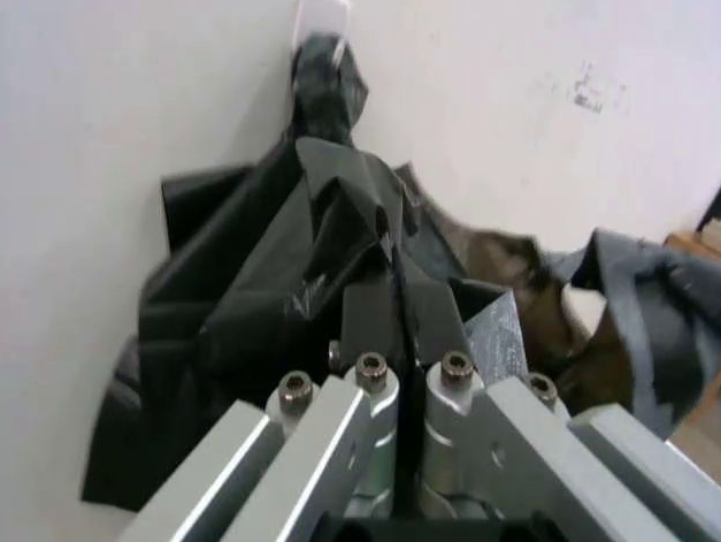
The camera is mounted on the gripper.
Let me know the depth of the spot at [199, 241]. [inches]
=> 12.5
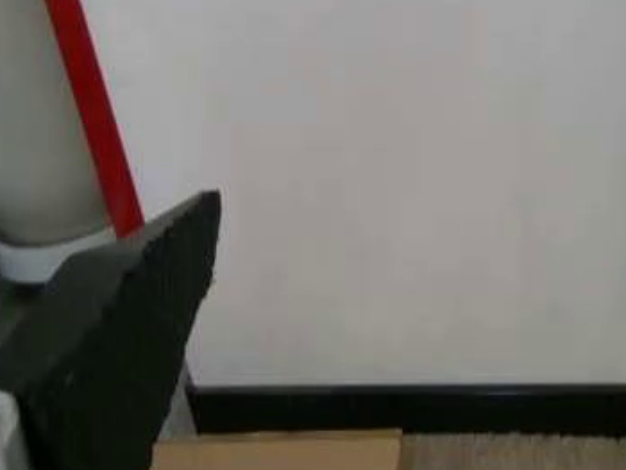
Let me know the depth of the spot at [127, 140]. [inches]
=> 24.8
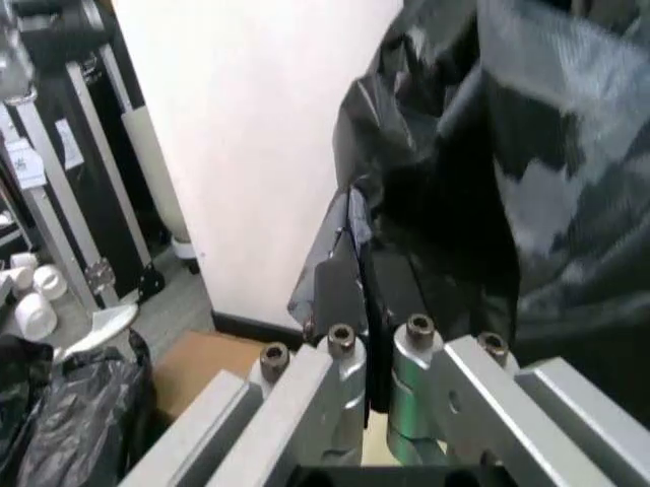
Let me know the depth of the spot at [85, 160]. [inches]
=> 40.7
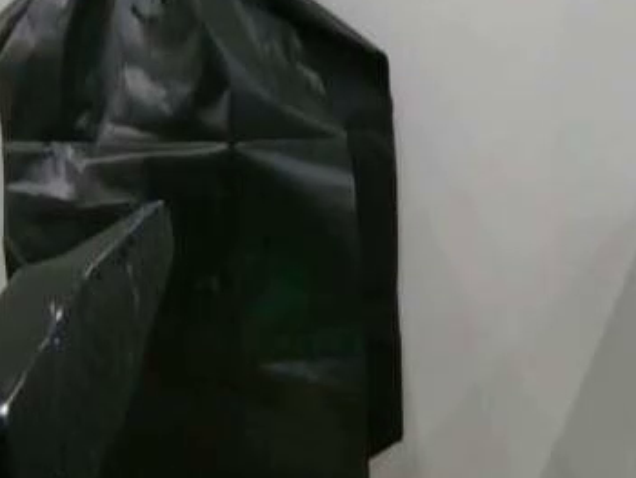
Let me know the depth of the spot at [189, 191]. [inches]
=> 16.3
